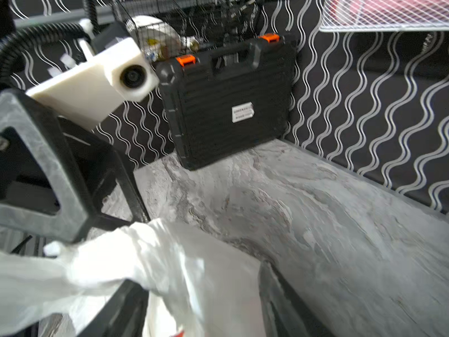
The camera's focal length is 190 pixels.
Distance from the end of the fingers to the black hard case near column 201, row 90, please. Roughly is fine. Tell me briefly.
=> Roughly 42 cm.
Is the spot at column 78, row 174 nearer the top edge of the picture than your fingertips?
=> Yes.
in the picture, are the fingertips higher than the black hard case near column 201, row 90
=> No.
